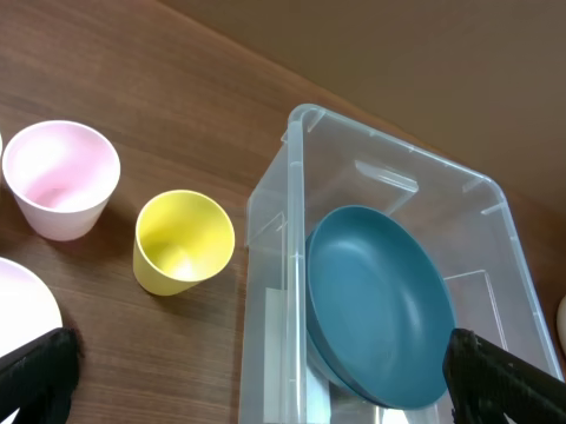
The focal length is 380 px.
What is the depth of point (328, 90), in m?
0.598
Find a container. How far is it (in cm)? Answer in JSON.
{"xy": [342, 165], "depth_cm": 39.6}
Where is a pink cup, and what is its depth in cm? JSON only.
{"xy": [59, 164], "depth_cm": 32.1}
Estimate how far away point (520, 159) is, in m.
0.658
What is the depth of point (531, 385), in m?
0.066
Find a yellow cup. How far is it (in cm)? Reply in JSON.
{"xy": [185, 230], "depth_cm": 34.9}
